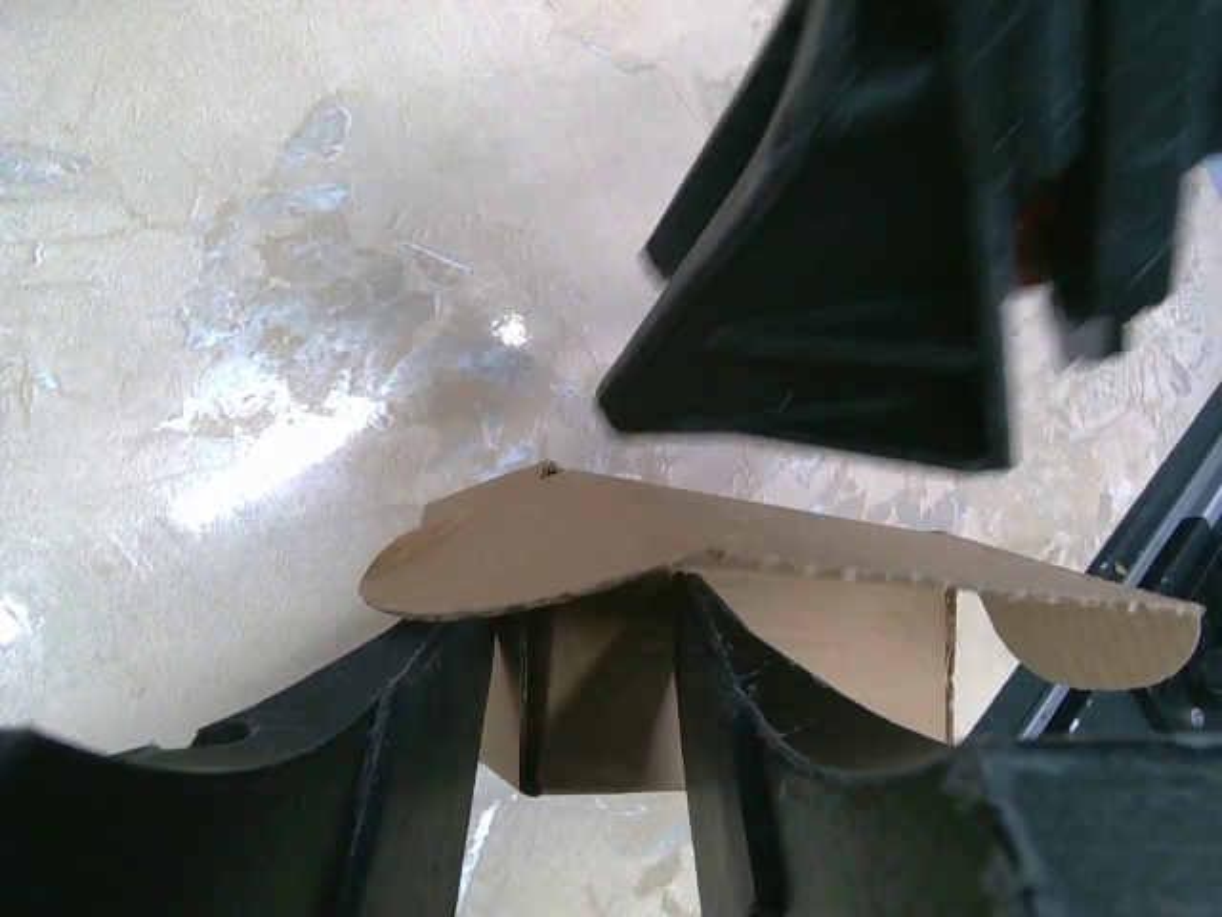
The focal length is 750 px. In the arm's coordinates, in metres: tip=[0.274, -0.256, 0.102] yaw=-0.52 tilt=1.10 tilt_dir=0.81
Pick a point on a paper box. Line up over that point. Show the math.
Paper box: at (592, 679)
Where the gripper would land: (582, 587)
Gap right in the image ≈ 0.000 m
Gap up in the image ≈ -0.018 m
Image right, in the arm's axes = (cos(yaw), sin(yaw)) = (cos(-0.52), sin(-0.52)) = (0.868, -0.497)
Image up, in the arm's axes = (-sin(yaw), cos(yaw)) = (0.497, 0.868)
Move = gap right × image right + gap up × image up = 0.000 × (0.868, -0.497) + (-0.018) × (0.497, 0.868) = (-0.009, -0.016) m
New position = tip + move = (0.274, -0.256) + (-0.009, -0.016) = (0.265, -0.272) m
Length of the move = √((-0.009)² + (-0.016)²) = 0.018 m
Lined up already (within 0.02 m)? 0.018 < 0.02, so yes
